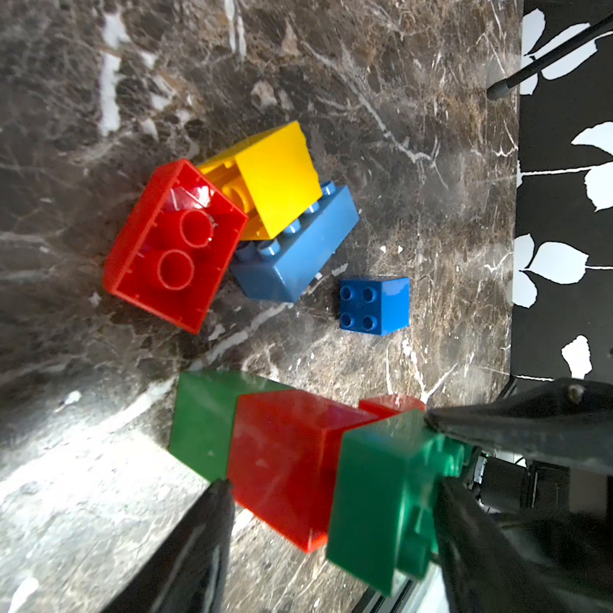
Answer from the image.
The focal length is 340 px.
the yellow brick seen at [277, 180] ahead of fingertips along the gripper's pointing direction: 8.0 centimeters
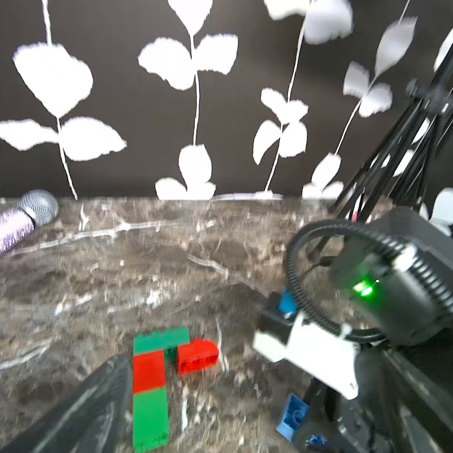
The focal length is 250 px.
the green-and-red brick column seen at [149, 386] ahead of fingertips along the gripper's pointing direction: 10.0 centimeters
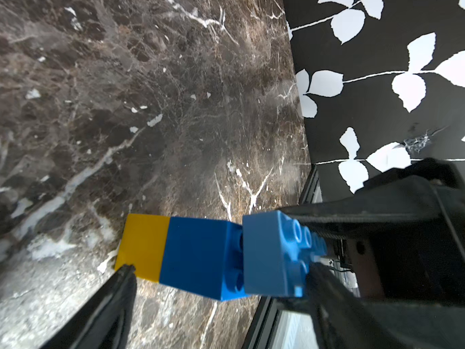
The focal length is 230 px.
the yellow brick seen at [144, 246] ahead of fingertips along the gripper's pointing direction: 3.1 centimeters
